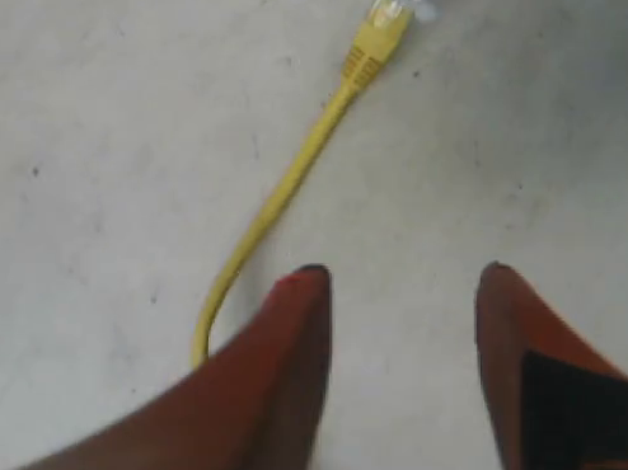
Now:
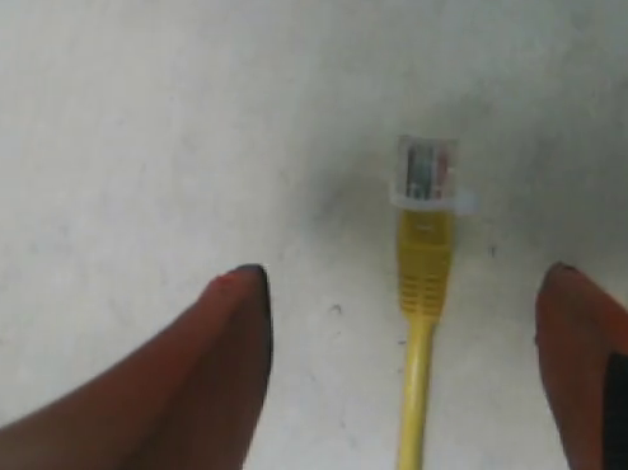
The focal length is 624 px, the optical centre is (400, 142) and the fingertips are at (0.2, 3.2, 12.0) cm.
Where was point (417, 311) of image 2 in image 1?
[350, 78]
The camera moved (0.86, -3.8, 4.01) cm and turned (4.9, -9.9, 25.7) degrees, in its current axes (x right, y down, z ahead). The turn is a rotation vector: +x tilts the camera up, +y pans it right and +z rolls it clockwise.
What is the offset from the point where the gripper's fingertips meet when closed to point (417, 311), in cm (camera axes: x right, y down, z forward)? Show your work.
Match in image 1: (350, 78)
Lens distortion: small
With the camera's turn undone = (350, 78) rotated by (-4.9, 9.9, -25.7) degrees = (444, 134)
Parallax in y = 134 - 311 = -177 px
Pixels from centre = 134 - 142 = -8 px
Depth = (focal length · move down - pixels from centre · move ahead) / parallax = (624 · (-3.8) - (-8) · 4.01) / (-177) = (-2371.2 - (-32.08)) / (-177) = -2339.12 / (-177) = 13.2 cm
Right of the camera = (x - centre x) · depth / focal length = (417 - 400) · 13.2 / 624 = 0.4 cm
Down from the camera = (y - centre y) · depth / focal length = (311 - 142) · 13.2 / 624 = 3.6 cm
Offset = (right, down, depth) - fingertips = (0.4, 3.6, 13.2) - (0.2, 3.2, 12.0) = (0.2, 0.4, 1.2) cm
If I closed now, would that point be between the fingertips? maybe
